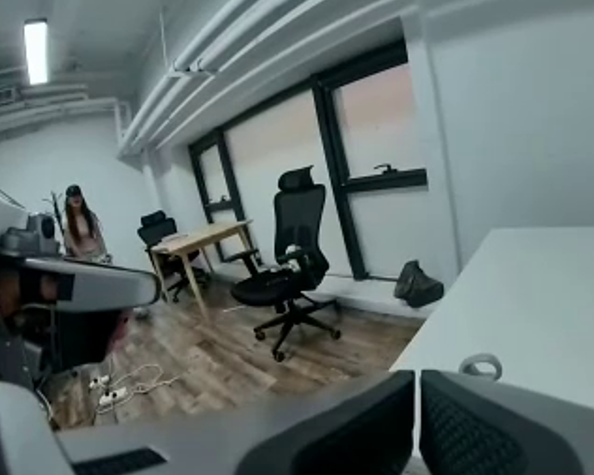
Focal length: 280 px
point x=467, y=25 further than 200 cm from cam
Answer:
Nope
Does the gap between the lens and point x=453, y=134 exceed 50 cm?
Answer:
Yep
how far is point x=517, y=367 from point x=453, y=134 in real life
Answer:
About 125.9 cm
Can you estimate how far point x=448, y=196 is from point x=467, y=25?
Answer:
About 88.0 cm
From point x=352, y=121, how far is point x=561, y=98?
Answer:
About 145.1 cm
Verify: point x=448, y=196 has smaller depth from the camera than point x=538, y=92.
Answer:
Nope
